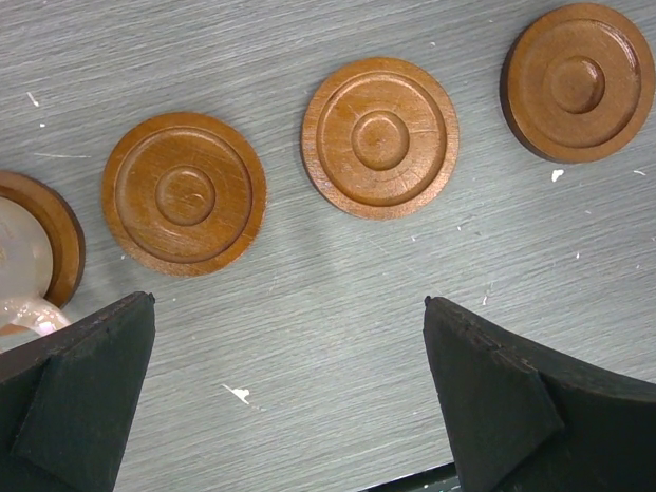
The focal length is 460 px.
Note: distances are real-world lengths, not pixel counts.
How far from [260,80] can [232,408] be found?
0.760 feet

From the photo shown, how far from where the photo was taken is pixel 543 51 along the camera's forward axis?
0.327 m

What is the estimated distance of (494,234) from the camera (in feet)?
1.124

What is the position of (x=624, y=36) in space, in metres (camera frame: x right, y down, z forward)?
(0.207, -0.147, 0.333)

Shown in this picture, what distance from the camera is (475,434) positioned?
10.9 centimetres

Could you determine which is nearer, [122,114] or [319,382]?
[122,114]

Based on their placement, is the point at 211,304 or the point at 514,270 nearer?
the point at 211,304

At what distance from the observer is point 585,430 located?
0.070 m

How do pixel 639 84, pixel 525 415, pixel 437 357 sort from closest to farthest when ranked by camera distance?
1. pixel 525 415
2. pixel 437 357
3. pixel 639 84

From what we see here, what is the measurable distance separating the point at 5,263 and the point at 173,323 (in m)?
0.116

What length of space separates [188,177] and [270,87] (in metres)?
0.084

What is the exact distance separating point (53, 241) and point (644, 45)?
42.8 centimetres

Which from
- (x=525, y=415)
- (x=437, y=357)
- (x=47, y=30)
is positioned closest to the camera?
(x=525, y=415)

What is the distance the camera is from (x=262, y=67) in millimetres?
308

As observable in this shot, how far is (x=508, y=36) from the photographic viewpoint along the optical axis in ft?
1.089

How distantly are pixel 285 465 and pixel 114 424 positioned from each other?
251mm

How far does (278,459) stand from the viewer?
0.333 meters

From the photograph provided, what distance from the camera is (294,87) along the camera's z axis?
31.2cm

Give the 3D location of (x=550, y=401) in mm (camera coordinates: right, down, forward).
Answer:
(37, 26, 79)

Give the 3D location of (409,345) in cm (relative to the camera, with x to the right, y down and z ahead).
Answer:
(5.9, 7.3, 34.0)

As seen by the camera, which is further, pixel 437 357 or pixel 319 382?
pixel 319 382

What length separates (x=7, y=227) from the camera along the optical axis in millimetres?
240

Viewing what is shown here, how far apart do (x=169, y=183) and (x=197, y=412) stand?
0.164m
